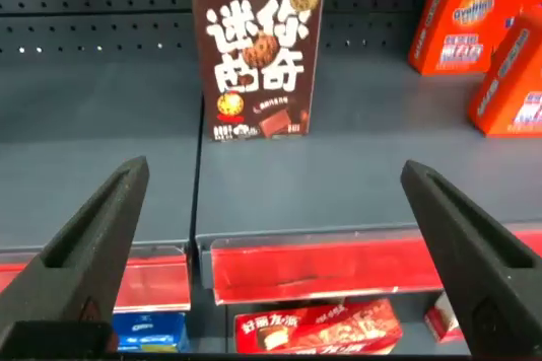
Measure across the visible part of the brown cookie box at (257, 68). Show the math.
Real size ≈ 8.9 cm
Opposite edges: (200, 68), (314, 68)
Apparent size = 314 - 200 = 114 px
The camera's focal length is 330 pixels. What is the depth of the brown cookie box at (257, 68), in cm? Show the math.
Distance from the camera = focal length × real size / apparent size = 330 × 8.9 / 114 = 25.8 cm
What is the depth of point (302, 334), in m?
0.435
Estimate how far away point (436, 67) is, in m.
0.390
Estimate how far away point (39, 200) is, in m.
0.250
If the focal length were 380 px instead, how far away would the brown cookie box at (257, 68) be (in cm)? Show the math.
Distance from the camera = focal length × real size / apparent size = 380 × 8.9 / 114 = 29.7 cm
